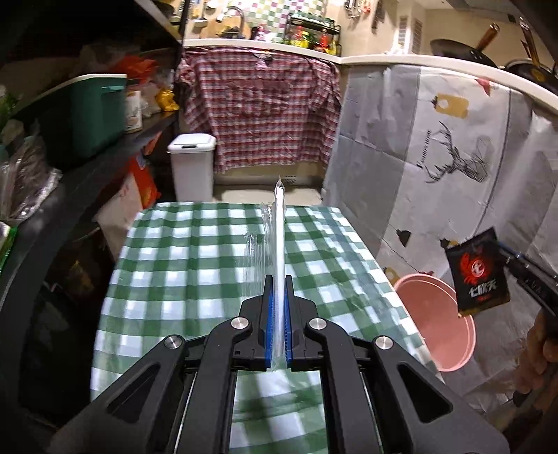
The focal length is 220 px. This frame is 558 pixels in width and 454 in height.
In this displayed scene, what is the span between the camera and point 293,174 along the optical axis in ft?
4.209

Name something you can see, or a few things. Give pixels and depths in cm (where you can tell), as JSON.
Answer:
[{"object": "clear plastic wrapper", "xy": [276, 240]}, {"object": "green checked tabletop", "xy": [195, 265], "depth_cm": 32.8}, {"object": "black sachet", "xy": [478, 272]}]

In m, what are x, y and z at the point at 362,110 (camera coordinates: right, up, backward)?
(0.366, 0.513, -0.790)

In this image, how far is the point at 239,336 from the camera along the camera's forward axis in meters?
0.071

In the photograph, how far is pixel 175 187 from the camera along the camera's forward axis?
2.813 ft

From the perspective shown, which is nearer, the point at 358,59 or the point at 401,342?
the point at 401,342

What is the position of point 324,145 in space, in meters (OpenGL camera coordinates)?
(0.248, 0.447, -1.093)

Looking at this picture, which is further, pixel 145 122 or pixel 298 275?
pixel 145 122

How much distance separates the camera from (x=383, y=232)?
73.8cm

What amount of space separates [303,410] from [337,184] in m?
1.019

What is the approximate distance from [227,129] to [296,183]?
1.869ft

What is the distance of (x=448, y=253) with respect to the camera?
19.9 cm

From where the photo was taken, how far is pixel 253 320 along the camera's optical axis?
8.3 cm

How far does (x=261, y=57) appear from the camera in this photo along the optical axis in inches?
30.71

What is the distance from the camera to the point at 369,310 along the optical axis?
0.297m

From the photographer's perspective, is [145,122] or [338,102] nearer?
[145,122]

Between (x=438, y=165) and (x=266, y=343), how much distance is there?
644mm

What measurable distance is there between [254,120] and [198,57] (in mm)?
442
